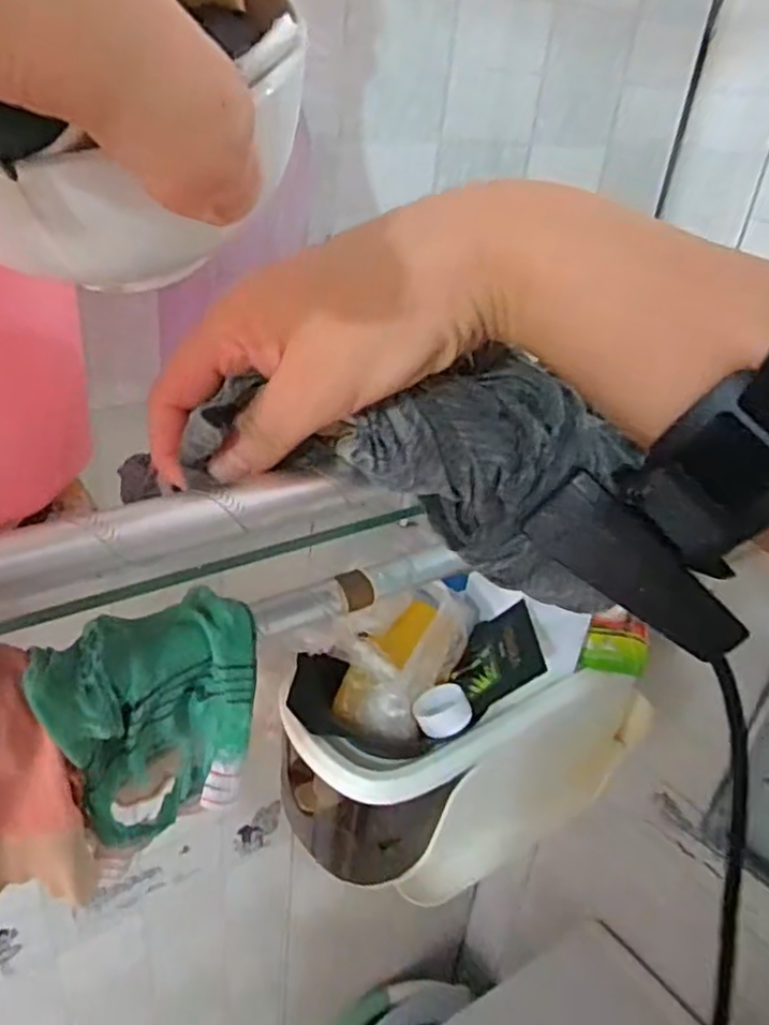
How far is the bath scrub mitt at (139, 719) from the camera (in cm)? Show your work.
Edges: (34, 716), (251, 611)
Real size ≈ 11.0 cm
Size in pixels = √((251 − 34)² + (716 − 611)²) = 241 px
Focal length ≈ 710 px
Distance from the camera = focal length × real size / size in pixels = 710 × 11.0 / 241 = 32.4 cm
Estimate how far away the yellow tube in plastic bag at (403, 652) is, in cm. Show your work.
Edges: (440, 582), (359, 733)
Real size ≈ 11.4 cm
Size in pixels = √((440 − 359)² + (733 − 582)²) = 171 px
Distance from the camera = focal length × real size / size in pixels = 710 × 11.4 / 171 = 47.3 cm
